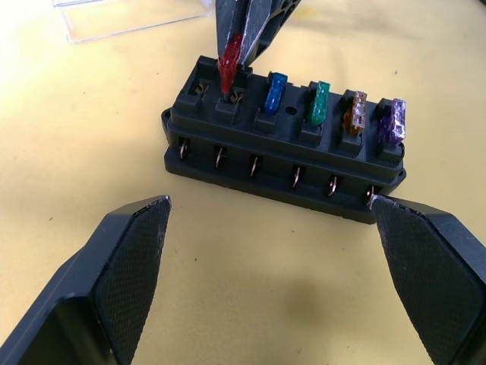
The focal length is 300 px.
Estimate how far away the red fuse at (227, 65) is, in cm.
11.6
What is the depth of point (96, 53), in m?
0.173
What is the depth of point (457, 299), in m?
0.062
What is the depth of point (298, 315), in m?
0.109
